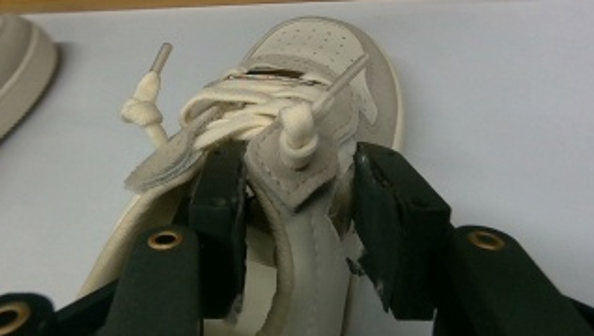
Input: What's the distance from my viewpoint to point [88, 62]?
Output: 24.5 cm.
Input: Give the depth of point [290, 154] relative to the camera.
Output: 9.1 cm.
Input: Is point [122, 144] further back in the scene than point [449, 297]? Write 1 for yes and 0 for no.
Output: 1
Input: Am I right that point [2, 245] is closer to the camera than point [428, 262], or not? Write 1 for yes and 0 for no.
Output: 0
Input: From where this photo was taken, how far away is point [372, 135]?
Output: 13.7 cm.
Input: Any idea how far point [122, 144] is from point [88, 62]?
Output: 8.5 cm.
